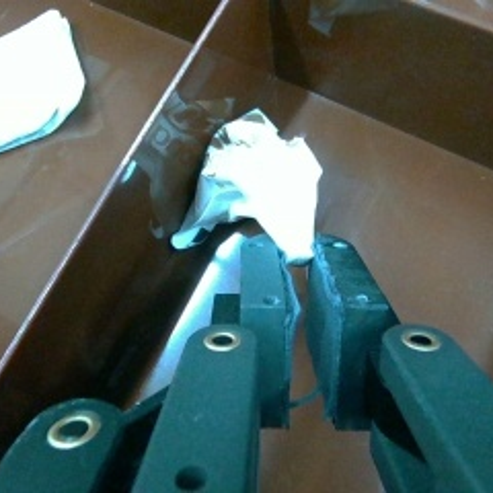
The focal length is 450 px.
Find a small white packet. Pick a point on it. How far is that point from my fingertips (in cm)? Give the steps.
Where the fingertips would meet: pixel (292, 276), depth ≈ 11.4 cm
Small white packet: pixel (261, 169), depth ≈ 10.0 cm
Forward = object depth − fingertip depth = 10.0 − 11.4 = -1.4 cm
Right of the fingertips ≈ -0.8 cm
Down from the fingertips ≈ -2.5 cm
Distance = √(forward² + right² + down²) = √((-1.4)² + (-0.8)² + (-2.5)²) = 3.0 cm
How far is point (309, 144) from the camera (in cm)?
13.8
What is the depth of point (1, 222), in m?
0.14
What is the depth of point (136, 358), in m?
0.13
